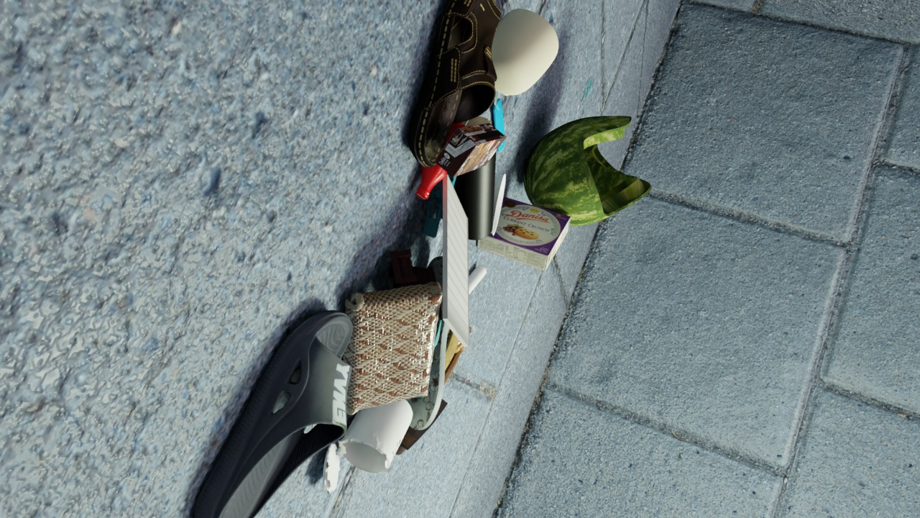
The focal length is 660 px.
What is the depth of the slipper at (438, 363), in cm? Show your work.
Opposite edges: (441, 257), (416, 431)
True size parallel to the image plane ≈ 27.1 cm
Apparent size = sqrt((441 - 416)^2 + (431 - 257)^2) = 176 px
Distance from the camera = focal length * true size / apparent size = 660 * 27.1 / 176 = 101.6 cm
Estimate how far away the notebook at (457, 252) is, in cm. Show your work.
Opposite edges: (453, 185), (453, 332)
True size parallel to the image plane ≈ 21.0 cm
Apparent size = 332 - 185 = 147 px
Distance from the camera = focal length * true size / apparent size = 660 * 21.0 / 147 = 94.3 cm
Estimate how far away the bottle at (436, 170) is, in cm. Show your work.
Opposite edges: (465, 123), (415, 194)
True size parallel to the image plane ≈ 11.7 cm
Apparent size = sqrt((465 - 415)^2 + (194 - 123)^2) = 87 px
Distance from the camera = focal length * true size / apparent size = 660 * 11.7 / 87 = 88.8 cm
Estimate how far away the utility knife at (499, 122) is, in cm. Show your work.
Opposite edges: (495, 94), (501, 151)
True size parallel to the image plane ≈ 9.7 cm
Apparent size = sqrt((501 - 495)^2 + (151 - 94)^2) = 57 px
Distance from the camera = focal length * true size / apparent size = 660 * 9.7 / 57 = 112.3 cm
